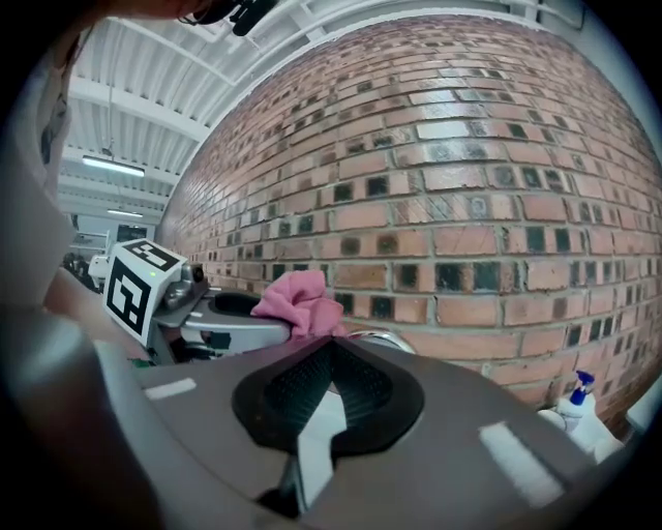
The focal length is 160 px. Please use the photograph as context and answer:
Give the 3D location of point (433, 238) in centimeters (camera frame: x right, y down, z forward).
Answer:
(17.7, -4.1, 24.4)

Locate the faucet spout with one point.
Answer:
(377, 340)

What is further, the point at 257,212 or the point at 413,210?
the point at 257,212

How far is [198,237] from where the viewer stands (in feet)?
2.665

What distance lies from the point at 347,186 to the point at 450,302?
30.9cm

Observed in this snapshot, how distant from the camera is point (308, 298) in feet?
0.552

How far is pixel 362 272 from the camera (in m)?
0.305

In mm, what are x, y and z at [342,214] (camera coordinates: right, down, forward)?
(22, -103, 331)

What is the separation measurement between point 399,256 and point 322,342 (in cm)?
22.7

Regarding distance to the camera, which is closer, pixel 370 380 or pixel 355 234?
pixel 370 380

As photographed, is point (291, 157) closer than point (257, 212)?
Yes

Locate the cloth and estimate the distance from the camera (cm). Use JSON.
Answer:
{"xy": [295, 300], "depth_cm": 16.2}

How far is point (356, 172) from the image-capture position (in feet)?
1.047

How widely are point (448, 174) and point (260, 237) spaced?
20.10 inches

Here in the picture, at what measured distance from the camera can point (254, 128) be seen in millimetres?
572

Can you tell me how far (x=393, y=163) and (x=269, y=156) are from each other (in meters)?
0.441

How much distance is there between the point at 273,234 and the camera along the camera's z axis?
434 millimetres

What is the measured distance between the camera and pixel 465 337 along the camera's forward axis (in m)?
0.206

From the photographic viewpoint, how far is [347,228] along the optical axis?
324 mm
